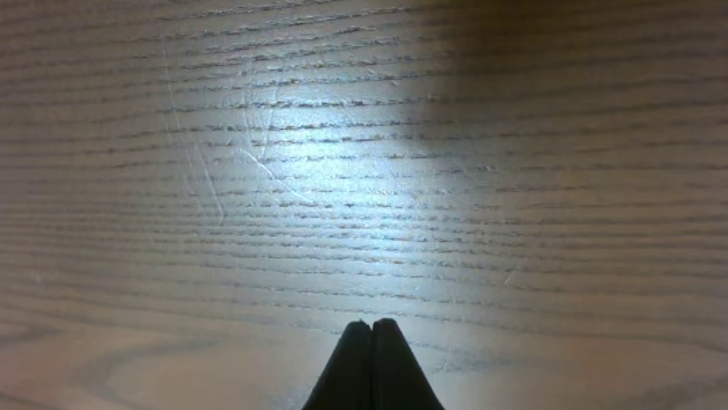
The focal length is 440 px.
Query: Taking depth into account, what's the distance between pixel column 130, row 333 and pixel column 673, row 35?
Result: That's roughly 208 millimetres.
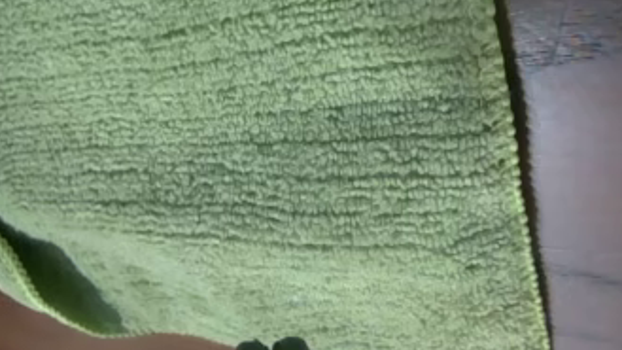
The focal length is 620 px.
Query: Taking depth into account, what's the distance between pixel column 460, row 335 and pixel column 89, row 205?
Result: That's roughly 106 millimetres.
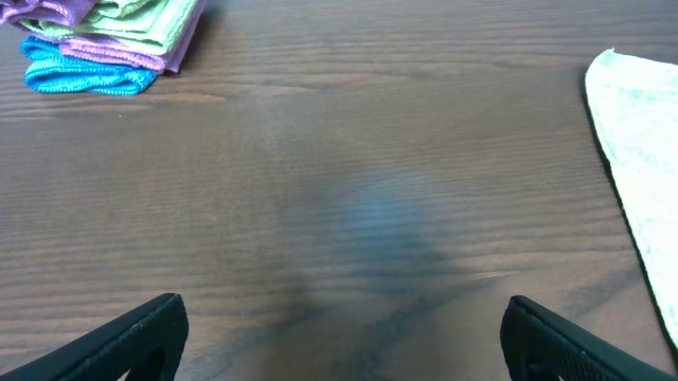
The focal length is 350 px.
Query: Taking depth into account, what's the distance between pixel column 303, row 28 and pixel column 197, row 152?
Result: That's roughly 176 millimetres.
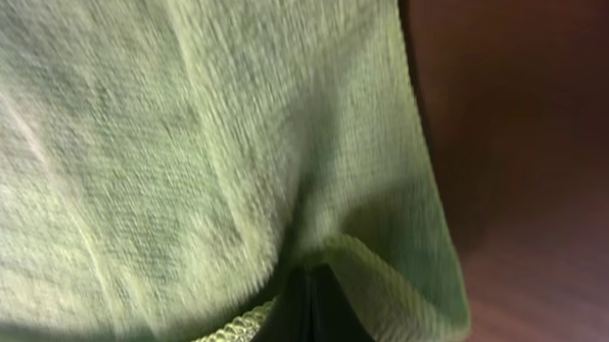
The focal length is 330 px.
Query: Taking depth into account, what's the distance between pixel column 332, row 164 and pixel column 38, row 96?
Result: That's roughly 106 millimetres.
